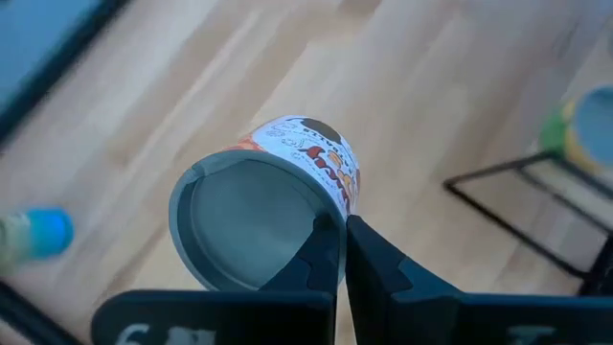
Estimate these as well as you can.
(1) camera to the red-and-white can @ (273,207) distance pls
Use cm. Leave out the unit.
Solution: 11.9
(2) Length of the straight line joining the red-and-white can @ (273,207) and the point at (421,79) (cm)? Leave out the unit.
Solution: 38.0
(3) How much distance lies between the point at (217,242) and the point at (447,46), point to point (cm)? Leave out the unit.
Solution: 44.2
